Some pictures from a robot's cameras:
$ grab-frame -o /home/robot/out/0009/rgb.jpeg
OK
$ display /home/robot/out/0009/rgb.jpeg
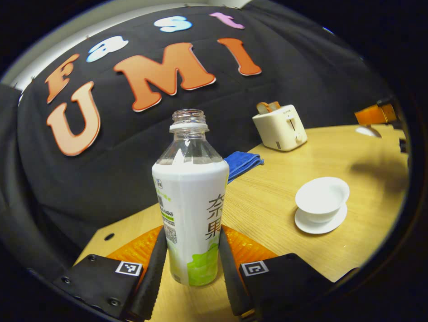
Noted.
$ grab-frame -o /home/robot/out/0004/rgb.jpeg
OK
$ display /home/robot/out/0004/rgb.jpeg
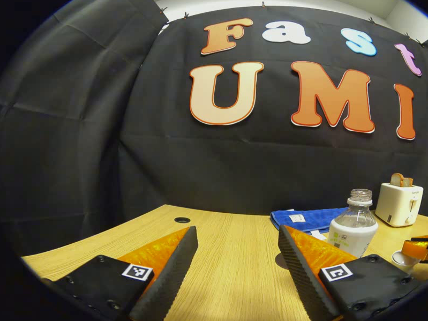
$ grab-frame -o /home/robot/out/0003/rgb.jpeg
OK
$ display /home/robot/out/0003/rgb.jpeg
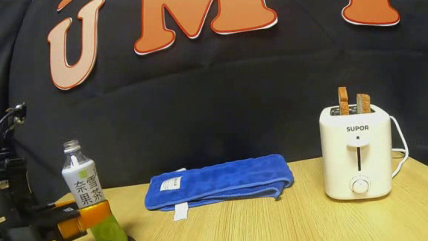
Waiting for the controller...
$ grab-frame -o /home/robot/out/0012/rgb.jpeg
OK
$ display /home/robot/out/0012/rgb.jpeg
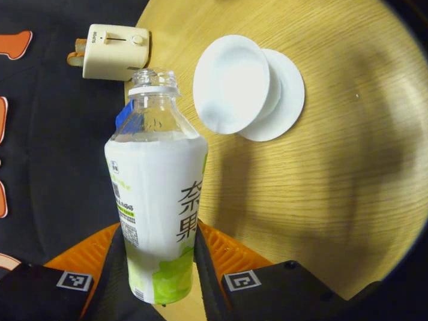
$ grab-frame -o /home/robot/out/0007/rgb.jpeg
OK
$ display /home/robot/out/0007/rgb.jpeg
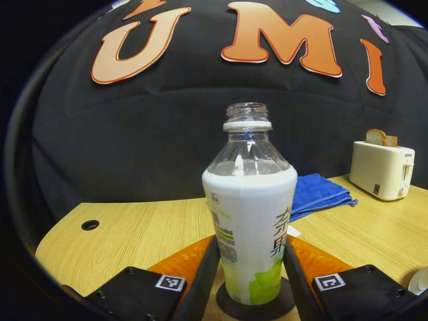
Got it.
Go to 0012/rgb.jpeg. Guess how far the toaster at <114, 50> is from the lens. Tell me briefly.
About 31.1 centimeters.
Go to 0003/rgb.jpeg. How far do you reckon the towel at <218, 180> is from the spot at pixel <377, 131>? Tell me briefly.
Just about 38.6 centimeters.
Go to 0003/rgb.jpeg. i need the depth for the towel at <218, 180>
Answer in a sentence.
The camera is 56.7 centimeters from the towel at <218, 180>.
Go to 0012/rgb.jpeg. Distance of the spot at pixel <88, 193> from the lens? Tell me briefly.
47.5 centimeters.
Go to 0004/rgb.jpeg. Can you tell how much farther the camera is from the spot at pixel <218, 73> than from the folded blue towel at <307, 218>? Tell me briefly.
Close to 15.1 centimeters.
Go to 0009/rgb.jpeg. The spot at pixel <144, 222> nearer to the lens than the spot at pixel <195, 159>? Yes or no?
no
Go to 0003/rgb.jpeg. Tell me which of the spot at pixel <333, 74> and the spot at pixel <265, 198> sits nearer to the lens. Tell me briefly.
The spot at pixel <265, 198>.
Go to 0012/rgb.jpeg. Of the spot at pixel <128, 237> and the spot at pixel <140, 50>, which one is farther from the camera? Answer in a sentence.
That's the spot at pixel <140, 50>.
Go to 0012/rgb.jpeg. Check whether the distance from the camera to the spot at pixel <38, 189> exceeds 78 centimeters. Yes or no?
no
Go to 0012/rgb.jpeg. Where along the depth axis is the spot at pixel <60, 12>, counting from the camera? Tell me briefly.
Roughly 29.5 centimeters.
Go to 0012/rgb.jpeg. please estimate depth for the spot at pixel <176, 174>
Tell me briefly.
Roughly 9.1 centimeters from the viewpoint.
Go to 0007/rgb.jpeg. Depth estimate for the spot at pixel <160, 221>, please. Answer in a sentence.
The spot at pixel <160, 221> sits about 33.7 centimeters away.
